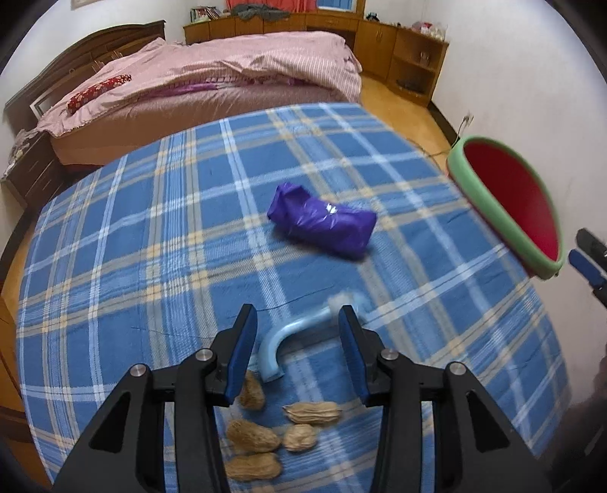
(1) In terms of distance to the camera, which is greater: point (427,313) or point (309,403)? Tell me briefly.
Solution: The more distant is point (427,313).
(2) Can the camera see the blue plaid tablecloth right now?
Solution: Yes.
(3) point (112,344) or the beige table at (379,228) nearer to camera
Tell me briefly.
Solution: I don't see the beige table anywhere in the frame.
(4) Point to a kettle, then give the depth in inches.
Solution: I'd need a view that shows the kettle, and this one doesn't.
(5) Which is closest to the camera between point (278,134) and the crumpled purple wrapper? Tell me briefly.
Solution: The crumpled purple wrapper is closer to the camera.
